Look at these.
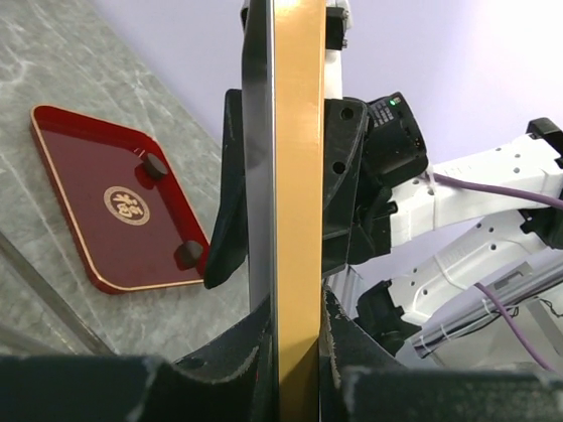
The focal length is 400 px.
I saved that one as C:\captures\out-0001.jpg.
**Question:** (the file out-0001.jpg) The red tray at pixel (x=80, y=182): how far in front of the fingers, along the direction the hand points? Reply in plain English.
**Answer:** 23.8 centimetres from the fingertips.

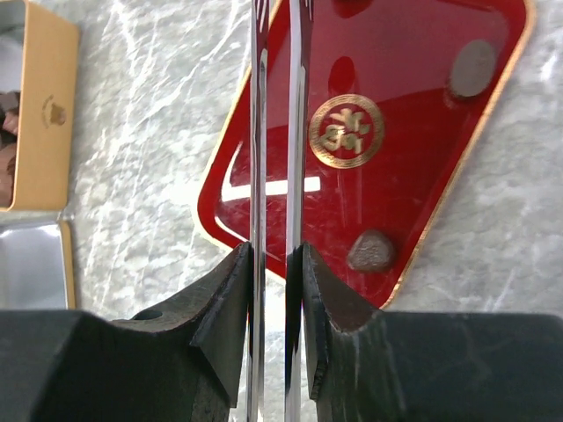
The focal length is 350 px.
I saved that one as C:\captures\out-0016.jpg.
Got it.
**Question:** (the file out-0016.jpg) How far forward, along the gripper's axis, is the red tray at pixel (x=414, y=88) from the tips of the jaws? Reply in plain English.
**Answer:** I'd say 14.2 centimetres.

